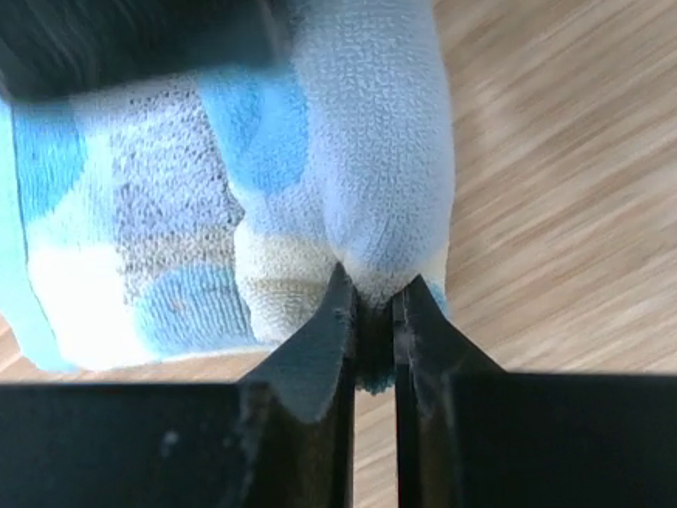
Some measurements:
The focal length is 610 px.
Point (606, 93) and point (180, 370) differ in depth, and the closer of them is point (606, 93).
Measured from the camera, point (75, 149) sits behind point (343, 163) by 1.8 inches.
The distance between the lens and point (491, 191) is 6.2 inches.
Between point (467, 308) and point (353, 194), the nearer to the camera turns out to be point (353, 194).
